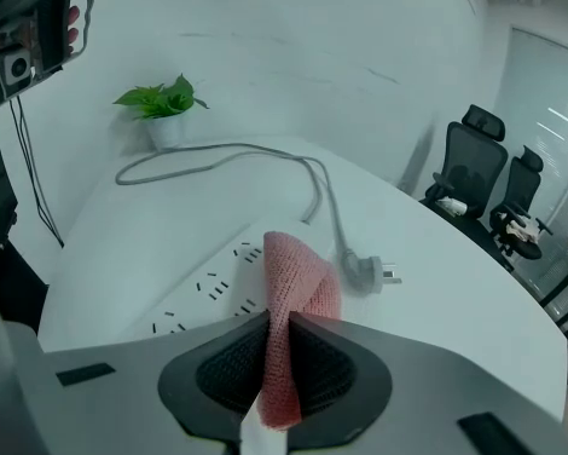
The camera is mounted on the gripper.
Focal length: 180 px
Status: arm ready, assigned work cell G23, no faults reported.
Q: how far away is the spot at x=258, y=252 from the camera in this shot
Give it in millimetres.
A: 158
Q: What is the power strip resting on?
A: The power strip is resting on the white table.
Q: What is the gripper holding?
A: The gripper is holding a pink cloth between its jaws.
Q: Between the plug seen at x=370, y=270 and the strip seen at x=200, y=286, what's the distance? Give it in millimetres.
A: 144
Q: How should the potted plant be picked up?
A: By the pot, not the leaves
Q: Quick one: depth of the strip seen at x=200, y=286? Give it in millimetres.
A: 127
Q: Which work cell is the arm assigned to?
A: G23
